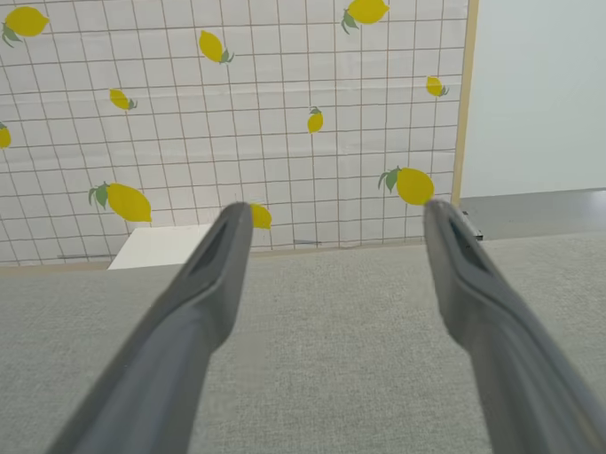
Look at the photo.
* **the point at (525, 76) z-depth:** 980 millimetres
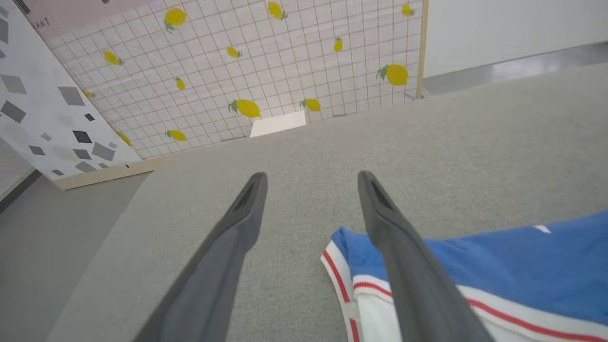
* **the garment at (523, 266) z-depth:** 181 millimetres
